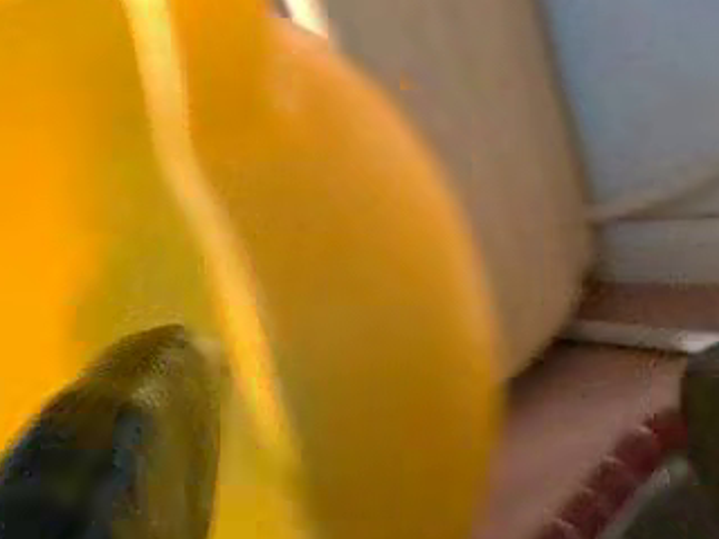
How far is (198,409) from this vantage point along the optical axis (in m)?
0.099

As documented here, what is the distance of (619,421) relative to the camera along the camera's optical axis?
0.359 meters

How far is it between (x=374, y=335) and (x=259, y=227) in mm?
17

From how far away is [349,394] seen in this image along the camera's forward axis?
3.58 inches

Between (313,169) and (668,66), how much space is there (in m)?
0.353

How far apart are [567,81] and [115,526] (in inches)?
16.33

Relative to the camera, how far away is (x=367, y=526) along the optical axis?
92 millimetres

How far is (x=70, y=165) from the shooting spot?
168 millimetres

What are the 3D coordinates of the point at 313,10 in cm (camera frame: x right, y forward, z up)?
(-1.5, 30.6, 8.6)

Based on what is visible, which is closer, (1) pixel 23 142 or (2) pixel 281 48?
(2) pixel 281 48

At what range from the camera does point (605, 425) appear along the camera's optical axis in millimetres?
359

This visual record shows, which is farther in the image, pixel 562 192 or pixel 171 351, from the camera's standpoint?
pixel 562 192

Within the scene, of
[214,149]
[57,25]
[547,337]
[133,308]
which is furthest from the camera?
[547,337]

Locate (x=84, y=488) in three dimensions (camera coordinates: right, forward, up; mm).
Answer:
(-20, 67, -16)

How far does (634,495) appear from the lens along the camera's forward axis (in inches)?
13.07

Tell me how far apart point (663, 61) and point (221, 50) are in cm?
36.1

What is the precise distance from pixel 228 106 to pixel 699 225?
0.380m

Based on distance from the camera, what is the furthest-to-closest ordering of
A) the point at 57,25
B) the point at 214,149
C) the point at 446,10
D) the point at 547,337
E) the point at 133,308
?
the point at 547,337 > the point at 446,10 > the point at 133,308 > the point at 57,25 > the point at 214,149

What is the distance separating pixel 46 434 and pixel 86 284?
0.106 metres

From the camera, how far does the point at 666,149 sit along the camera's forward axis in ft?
1.394

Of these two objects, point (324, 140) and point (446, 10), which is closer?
point (324, 140)

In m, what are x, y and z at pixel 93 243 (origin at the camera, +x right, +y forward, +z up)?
(-0.051, 0.175, 0.005)

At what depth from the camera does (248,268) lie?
85 mm
